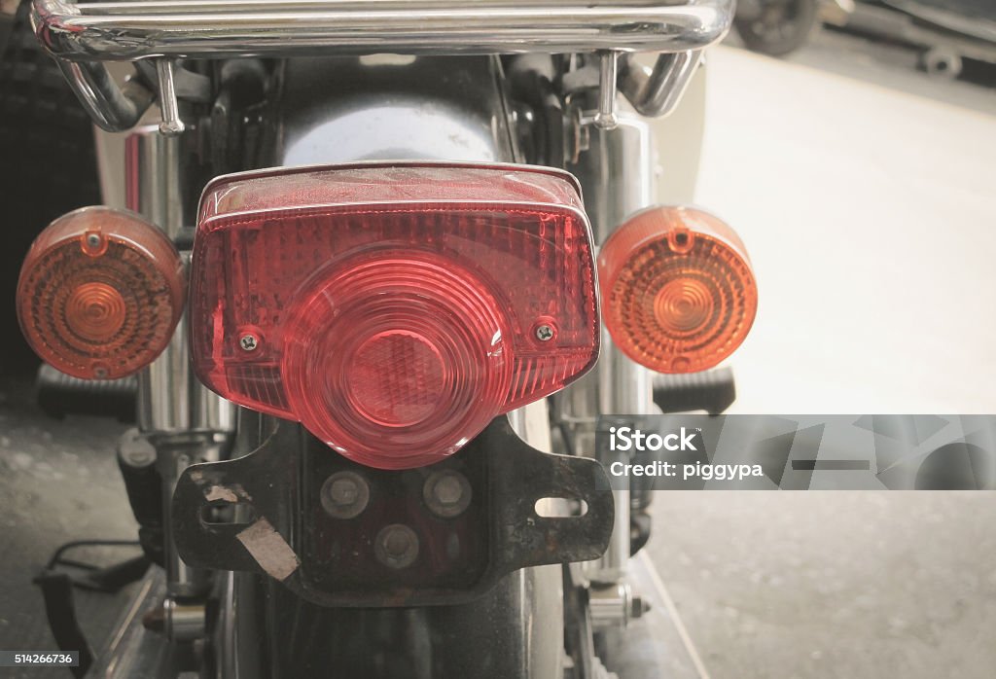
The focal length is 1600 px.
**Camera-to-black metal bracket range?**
Looking through the camera, the black metal bracket is about 71.2 centimetres away.

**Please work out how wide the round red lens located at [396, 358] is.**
Width-wise, the round red lens located at [396, 358] comes in at 9.2 centimetres.

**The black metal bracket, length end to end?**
The span of the black metal bracket along its longest direction is 19.6 centimetres.

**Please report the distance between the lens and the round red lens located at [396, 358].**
The distance from the camera to the round red lens located at [396, 358] comes out to 65.6 centimetres.

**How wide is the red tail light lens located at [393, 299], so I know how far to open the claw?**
The breadth of the red tail light lens located at [393, 299] is about 16.5 centimetres.

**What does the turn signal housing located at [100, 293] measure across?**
The true width of the turn signal housing located at [100, 293] is 7.6 centimetres.

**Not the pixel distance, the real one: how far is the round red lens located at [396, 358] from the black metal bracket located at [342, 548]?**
The direct distance between the round red lens located at [396, 358] and the black metal bracket located at [342, 548] works out to 10.5 centimetres.

